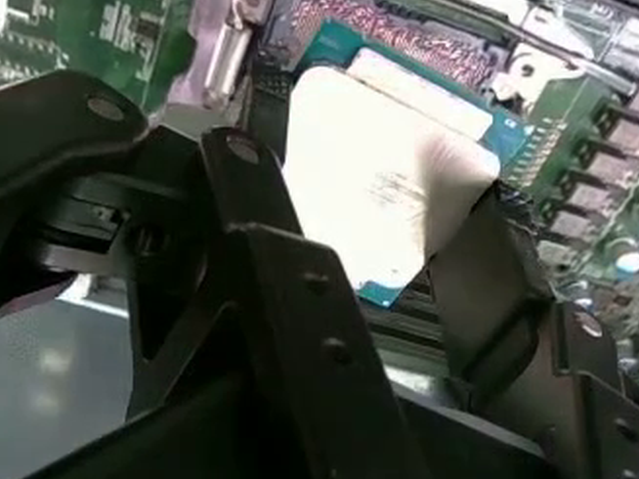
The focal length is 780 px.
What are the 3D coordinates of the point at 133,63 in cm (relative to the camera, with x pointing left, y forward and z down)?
(4.8, 19.9, -4.6)

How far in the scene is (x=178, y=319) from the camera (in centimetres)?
9.9

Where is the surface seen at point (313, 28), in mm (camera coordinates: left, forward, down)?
(1, 188, -51)

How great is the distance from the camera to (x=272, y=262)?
0.086 metres

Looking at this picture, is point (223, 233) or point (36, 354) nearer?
point (223, 233)

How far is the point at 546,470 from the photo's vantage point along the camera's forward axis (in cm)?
9.0

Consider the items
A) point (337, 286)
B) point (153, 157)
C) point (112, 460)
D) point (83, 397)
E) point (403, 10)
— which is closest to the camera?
point (112, 460)

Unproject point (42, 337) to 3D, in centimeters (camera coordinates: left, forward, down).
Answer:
(8.1, 22.6, 2.8)

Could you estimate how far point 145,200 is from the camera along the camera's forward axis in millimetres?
103

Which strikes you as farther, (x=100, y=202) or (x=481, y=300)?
(x=481, y=300)

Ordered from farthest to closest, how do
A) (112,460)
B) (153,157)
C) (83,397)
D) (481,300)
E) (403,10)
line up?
(83,397) > (403,10) > (481,300) > (153,157) > (112,460)

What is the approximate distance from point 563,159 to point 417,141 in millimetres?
86

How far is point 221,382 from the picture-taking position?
7.8 cm

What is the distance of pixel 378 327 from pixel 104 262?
156 millimetres

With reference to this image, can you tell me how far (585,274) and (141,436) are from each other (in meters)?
0.196

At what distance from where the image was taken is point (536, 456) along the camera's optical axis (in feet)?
0.298

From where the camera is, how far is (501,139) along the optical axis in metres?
0.146

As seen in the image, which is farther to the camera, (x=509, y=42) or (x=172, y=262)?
(x=509, y=42)

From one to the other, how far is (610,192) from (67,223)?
0.543 ft

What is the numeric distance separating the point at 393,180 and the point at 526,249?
0.029 meters

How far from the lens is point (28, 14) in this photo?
192 mm

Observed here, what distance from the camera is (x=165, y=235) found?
0.352 feet

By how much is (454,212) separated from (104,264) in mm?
75
